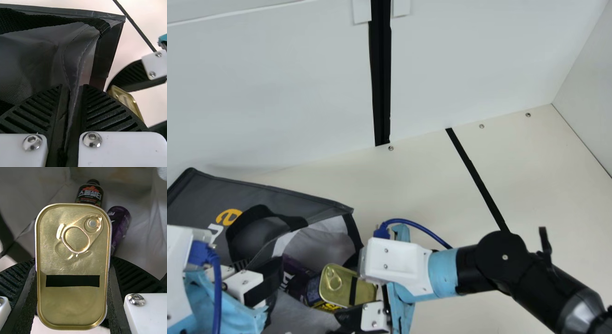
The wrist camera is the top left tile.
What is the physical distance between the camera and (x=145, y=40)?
1.795 feet

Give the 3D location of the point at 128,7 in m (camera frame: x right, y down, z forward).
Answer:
(0.159, -0.270, 0.584)

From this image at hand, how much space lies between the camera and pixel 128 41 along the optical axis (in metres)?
0.516

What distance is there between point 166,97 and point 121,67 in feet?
0.515

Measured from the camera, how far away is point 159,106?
1.515 ft

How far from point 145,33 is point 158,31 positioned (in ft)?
0.204

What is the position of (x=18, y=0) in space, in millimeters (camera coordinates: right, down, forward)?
(-174, -221, 435)

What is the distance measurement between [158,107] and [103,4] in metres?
0.361

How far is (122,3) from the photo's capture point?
581 millimetres

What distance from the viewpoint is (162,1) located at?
0.678m

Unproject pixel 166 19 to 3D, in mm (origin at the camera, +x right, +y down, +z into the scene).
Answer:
(323, -247, 637)

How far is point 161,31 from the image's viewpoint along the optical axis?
1.954ft

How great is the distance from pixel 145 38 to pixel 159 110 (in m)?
0.244

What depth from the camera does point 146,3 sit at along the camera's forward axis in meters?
0.635

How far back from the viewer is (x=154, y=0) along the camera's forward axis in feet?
2.169

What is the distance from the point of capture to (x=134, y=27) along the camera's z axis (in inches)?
21.86
